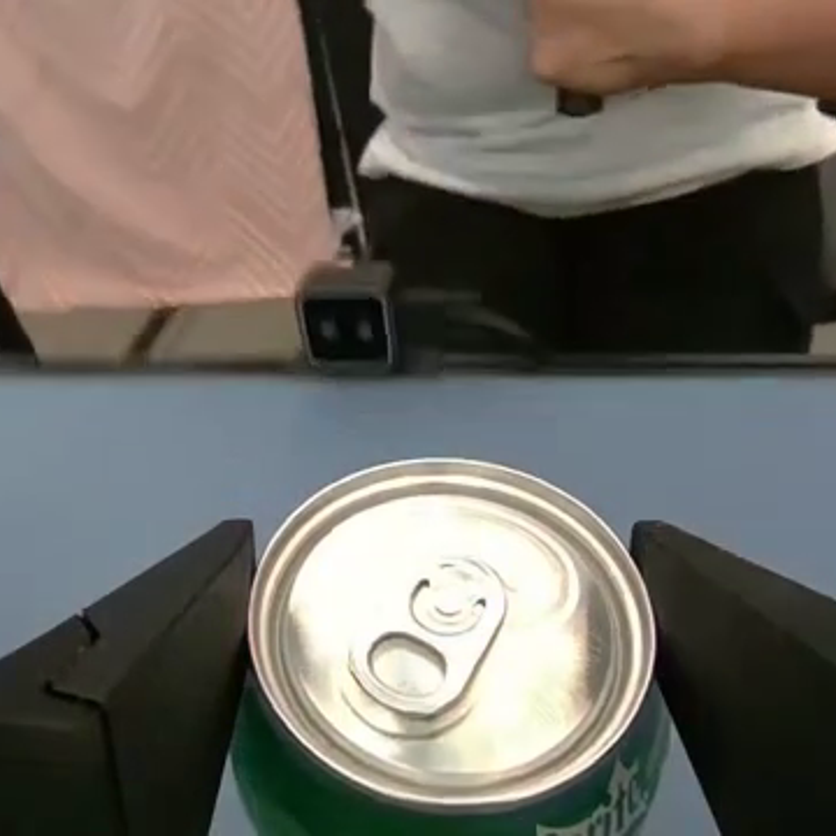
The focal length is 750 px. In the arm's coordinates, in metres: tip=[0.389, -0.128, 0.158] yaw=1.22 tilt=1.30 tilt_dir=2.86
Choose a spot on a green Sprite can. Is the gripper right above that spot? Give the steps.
Green Sprite can: at (453, 716)
Spot straight below the gripper: (445, 555)
Error right in the image ≈ 0.000 m
Error up in the image ≈ -0.027 m
Image right, in the arm's axes = (cos(yaw), sin(yaw)) = (cos(1.22), sin(1.22)) = (0.344, 0.939)
Image up, in the arm's axes = (-sin(yaw), cos(yaw)) = (-0.939, 0.344)
Move = error right × image right + error up × image up = 0.000 × (0.344, 0.939) + (-0.027) × (-0.939, 0.344) = (0.025, -0.009) m
Goal = tip + move = (0.389, -0.128) + (0.025, -0.009) = (0.414, -0.137) m
Distance to move = √(0.025² + (-0.009)²) = 0.027 m
Lined up (within 0.02 m)? 0.027 ≥ 0.02, so no
